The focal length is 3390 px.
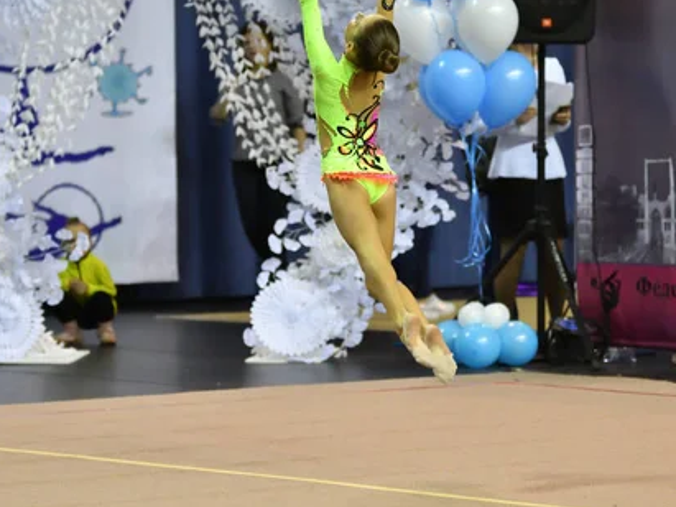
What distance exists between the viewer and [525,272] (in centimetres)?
2805

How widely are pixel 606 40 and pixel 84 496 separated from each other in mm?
8077

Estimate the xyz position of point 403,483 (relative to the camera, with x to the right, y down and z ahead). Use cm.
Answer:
(20, 69, 1020)

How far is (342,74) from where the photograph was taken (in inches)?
479

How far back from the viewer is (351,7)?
1701 cm

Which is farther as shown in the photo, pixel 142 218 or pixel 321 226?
pixel 142 218

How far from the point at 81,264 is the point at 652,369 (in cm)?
390

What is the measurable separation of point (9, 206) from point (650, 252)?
10.6 ft

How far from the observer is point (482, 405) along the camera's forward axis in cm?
1385

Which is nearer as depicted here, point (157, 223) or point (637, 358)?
point (637, 358)

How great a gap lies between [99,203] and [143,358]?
5.33 metres

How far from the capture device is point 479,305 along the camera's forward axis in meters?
16.9

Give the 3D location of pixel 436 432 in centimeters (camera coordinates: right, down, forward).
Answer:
(36, 65, 1235)

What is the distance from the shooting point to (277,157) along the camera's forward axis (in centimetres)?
1791

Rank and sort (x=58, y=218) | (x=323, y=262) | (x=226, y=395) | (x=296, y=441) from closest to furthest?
(x=296, y=441), (x=226, y=395), (x=323, y=262), (x=58, y=218)

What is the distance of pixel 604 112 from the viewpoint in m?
17.3

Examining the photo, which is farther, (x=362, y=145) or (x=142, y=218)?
(x=142, y=218)

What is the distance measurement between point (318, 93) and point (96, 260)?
7.03m

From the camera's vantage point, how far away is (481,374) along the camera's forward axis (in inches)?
632

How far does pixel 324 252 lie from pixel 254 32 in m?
2.38

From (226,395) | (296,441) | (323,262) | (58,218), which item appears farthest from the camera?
(58,218)

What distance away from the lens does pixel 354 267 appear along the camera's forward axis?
1717cm

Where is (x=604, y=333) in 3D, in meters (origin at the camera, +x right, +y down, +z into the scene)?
(1.35, 0.40, 17.17)
